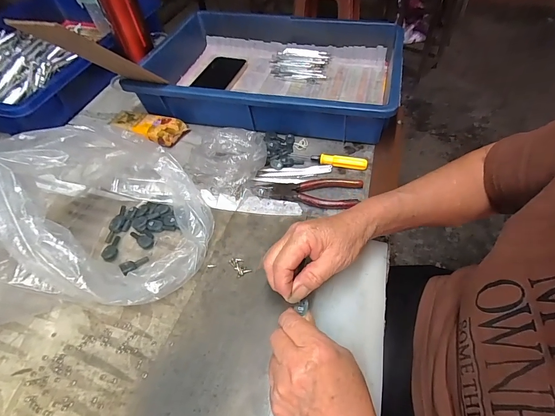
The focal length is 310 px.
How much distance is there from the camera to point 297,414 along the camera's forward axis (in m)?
0.23

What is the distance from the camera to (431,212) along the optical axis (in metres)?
0.33

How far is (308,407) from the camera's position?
0.761ft

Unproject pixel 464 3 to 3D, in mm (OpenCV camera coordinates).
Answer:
(1047, -1141, 1651)

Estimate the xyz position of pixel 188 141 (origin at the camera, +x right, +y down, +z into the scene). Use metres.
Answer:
(-0.143, -0.109, 0.534)

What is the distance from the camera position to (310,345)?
243 mm

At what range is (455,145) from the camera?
49.94 inches

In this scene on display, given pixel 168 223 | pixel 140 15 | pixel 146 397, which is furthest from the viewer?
pixel 140 15

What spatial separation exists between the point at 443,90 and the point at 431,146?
0.40 metres

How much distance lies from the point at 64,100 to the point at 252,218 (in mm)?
392

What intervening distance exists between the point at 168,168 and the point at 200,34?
16.52 inches

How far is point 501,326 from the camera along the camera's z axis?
0.22 m

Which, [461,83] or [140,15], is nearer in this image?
[140,15]

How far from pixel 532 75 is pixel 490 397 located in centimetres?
185.3

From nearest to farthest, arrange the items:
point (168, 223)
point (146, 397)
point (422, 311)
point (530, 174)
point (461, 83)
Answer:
1. point (530, 174)
2. point (146, 397)
3. point (422, 311)
4. point (168, 223)
5. point (461, 83)

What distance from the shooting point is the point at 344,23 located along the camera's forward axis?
1.914 ft

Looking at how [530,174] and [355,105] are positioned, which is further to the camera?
[355,105]

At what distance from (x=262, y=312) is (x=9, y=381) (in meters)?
0.24

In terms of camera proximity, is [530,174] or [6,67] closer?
[530,174]

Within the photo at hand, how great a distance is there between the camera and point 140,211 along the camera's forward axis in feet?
1.43

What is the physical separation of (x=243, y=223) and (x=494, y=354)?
0.30 metres

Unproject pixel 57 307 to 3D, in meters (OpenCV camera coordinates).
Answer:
(-0.238, 0.109, 0.371)

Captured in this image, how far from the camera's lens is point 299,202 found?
426mm
